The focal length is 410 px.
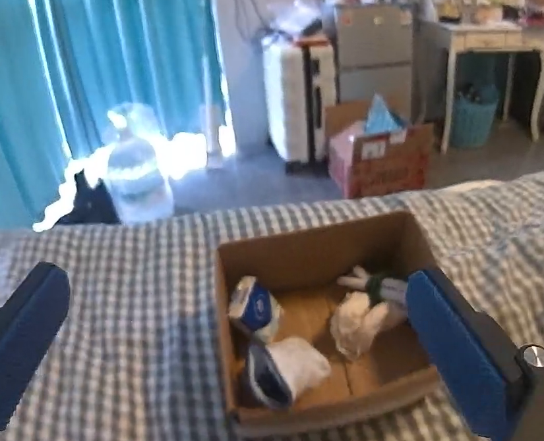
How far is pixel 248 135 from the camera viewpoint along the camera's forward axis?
7.599 feet

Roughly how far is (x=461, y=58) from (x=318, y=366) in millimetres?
2259

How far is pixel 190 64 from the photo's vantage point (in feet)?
6.903

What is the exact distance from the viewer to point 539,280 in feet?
1.451

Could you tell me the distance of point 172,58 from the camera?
6.768ft

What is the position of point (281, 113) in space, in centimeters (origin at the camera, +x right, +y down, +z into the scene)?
(4.7, -50.8, 189.5)

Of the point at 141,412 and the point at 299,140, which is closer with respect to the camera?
the point at 141,412

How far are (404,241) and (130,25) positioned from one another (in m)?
2.008

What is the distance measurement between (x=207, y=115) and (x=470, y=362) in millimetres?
2225

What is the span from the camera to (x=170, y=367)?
1.421 feet

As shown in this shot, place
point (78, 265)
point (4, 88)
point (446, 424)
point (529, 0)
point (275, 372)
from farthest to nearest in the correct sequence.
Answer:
point (529, 0), point (4, 88), point (78, 265), point (446, 424), point (275, 372)

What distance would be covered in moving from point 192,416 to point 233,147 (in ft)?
6.741

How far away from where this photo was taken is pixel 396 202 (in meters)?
0.646

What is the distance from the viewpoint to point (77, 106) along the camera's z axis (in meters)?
2.057

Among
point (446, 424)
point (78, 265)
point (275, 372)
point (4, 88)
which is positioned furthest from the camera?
point (4, 88)

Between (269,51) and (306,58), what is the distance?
0.761 feet

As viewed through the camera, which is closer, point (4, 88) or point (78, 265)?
point (78, 265)

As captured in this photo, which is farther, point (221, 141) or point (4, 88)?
point (221, 141)

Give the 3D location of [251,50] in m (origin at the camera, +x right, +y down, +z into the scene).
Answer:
(-0.101, -0.904, 2.035)

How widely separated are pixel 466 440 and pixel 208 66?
2153 mm

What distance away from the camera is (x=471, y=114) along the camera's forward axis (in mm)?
1956

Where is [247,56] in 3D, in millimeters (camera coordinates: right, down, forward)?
(-123, -873, 2053)

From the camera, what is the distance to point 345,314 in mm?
429
